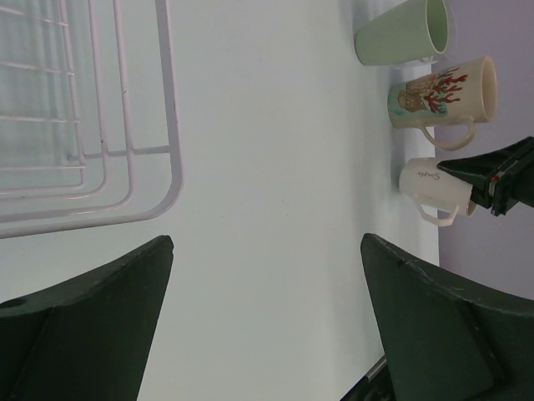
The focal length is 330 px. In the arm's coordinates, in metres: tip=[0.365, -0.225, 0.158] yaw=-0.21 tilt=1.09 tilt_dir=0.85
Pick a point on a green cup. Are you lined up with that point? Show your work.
Green cup: at (410, 32)
Going straight down, the gripper lands at: (140, 227)
Error right in the picture ~ 0.311 m
Error up in the picture ~ 0.233 m
Picture right, in the arm's axes = (cos(yaw), sin(yaw)) = (cos(-0.21), sin(-0.21)) = (0.978, -0.208)
Picture up, in the arm's axes = (-sin(yaw), cos(yaw)) = (0.208, 0.978)
Move = error right * picture right + error up * picture up = 0.311 * (0.978, -0.208) + 0.233 * (0.208, 0.978) = (0.353, 0.163) m
New position = tip + move = (0.365, -0.225) + (0.353, 0.163) = (0.718, -0.062) m
Distance to move = sqrt(0.353**2 + 0.163**2) = 0.389 m
Lined up (within 0.02 m)? 0.389 >= 0.02, so no
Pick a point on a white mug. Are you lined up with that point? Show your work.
White mug: at (430, 187)
Going straight down, the gripper lands at: (140, 227)
Error right in the picture ~ 0.433 m
Error up in the picture ~ 0.041 m
Picture right, in the arm's axes = (cos(yaw), sin(yaw)) = (cos(-0.21), sin(-0.21)) = (0.978, -0.208)
Picture up, in the arm's axes = (-sin(yaw), cos(yaw)) = (0.208, 0.978)
Move = error right * picture right + error up * picture up = 0.433 * (0.978, -0.208) + 0.041 * (0.208, 0.978) = (0.432, -0.050) m
New position = tip + move = (0.365, -0.225) + (0.432, -0.050) = (0.797, -0.275) m
Distance to move = sqrt(0.432**2 + (-0.050)**2) = 0.435 m
Lined up (within 0.02 m)? 0.435 >= 0.02, so no
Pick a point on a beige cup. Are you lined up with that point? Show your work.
Beige cup: at (456, 95)
Going straight down, the gripper lands at: (140, 227)
Error right in the picture ~ 0.408 m
Error up in the picture ~ 0.169 m
Picture right, in the arm's axes = (cos(yaw), sin(yaw)) = (cos(-0.21), sin(-0.21)) = (0.978, -0.208)
Picture up, in the arm's axes = (-sin(yaw), cos(yaw)) = (0.208, 0.978)
Move = error right * picture right + error up * picture up = 0.408 * (0.978, -0.208) + 0.169 * (0.208, 0.978) = (0.434, 0.080) m
New position = tip + move = (0.365, -0.225) + (0.434, 0.080) = (0.799, -0.145) m
Distance to move = sqrt(0.434**2 + 0.080**2) = 0.441 m
Lined up (within 0.02 m)? 0.441 >= 0.02, so no
